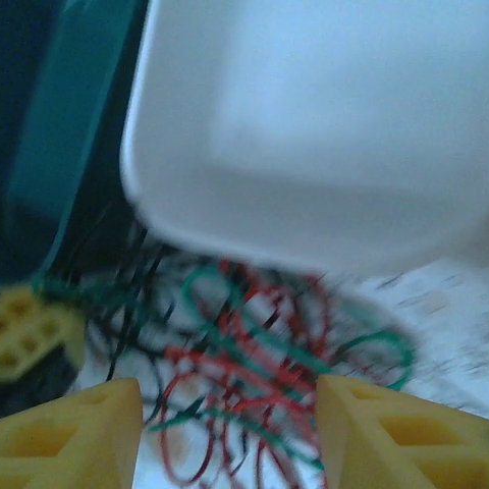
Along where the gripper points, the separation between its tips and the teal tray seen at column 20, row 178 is 26 cm.
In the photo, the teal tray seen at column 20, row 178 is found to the left of the gripper.
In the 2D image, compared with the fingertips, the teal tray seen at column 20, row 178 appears higher.
